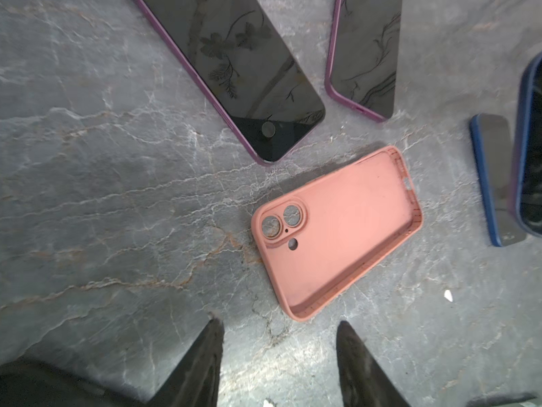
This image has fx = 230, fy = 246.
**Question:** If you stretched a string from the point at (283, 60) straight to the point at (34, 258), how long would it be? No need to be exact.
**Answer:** 7 inches

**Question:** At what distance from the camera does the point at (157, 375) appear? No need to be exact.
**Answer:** 5 inches

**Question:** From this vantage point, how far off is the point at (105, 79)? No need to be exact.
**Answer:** 5 inches

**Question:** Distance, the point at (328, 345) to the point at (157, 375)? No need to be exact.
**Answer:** 4 inches

